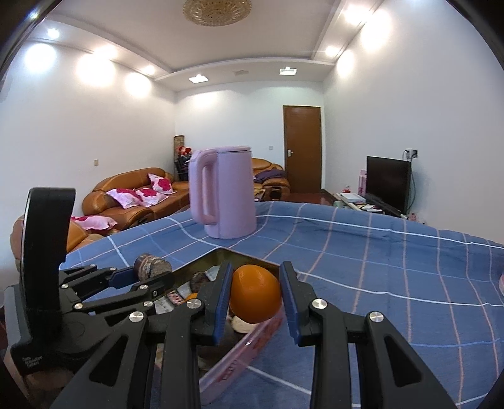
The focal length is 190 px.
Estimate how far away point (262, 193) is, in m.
2.541
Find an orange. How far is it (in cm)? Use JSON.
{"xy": [256, 294], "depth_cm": 10.1}
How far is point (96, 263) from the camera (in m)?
0.288
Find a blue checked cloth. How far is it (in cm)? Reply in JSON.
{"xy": [410, 256], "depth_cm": 29.1}
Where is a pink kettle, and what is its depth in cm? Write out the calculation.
Position in the image: (221, 178)
Opposite edges: (218, 147), (224, 238)
Size in the image = sqrt((224 - 218)^2 + (238 - 147)^2) = 91 px
Real size: about 20.9 cm
Depth = focal length * real size / size in the image = 190 * 20.9 / 91 = 43.6 cm
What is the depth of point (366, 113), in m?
1.909
